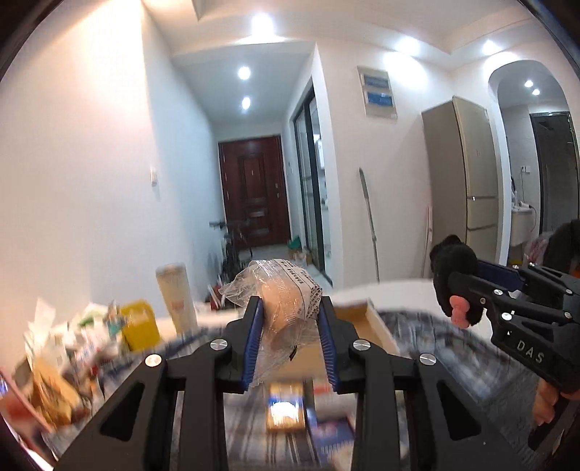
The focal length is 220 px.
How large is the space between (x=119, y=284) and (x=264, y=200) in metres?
3.612

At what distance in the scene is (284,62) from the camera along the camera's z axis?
171.7cm

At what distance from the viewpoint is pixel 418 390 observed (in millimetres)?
52

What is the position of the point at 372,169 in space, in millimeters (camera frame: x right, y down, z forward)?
(652, -597, 1610)

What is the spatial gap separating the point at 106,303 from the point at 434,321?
1055 mm

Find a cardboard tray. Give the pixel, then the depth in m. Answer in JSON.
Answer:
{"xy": [366, 319], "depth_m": 0.482}

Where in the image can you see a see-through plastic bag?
[279, 301]

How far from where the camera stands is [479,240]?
4.430ft

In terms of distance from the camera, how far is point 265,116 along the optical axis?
349.1cm

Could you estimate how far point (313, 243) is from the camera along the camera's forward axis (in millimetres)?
3081

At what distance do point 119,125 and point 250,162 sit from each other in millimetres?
3440

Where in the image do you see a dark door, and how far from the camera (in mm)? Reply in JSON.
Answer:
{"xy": [250, 188], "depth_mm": 4116}

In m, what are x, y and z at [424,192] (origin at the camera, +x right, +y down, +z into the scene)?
(1.221, -0.477, 1.720)

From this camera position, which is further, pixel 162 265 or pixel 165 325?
pixel 162 265

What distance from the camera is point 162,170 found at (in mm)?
1334

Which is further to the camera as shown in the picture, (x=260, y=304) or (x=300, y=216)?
(x=300, y=216)

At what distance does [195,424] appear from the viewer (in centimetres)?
4.1

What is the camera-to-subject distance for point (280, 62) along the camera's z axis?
67.49 inches

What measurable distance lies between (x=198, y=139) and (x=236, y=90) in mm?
818

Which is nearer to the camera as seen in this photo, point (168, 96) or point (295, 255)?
point (168, 96)
